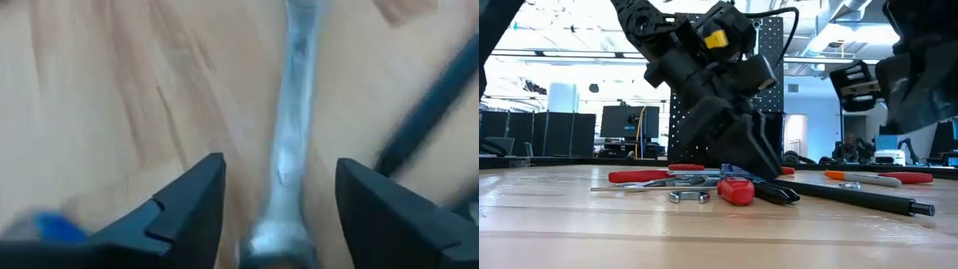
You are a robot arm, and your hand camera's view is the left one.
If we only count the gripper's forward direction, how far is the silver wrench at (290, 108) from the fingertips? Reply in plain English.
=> Along the gripper's pointing direction, the silver wrench at (290, 108) lies ahead of the fingertips by 2.3 centimetres.
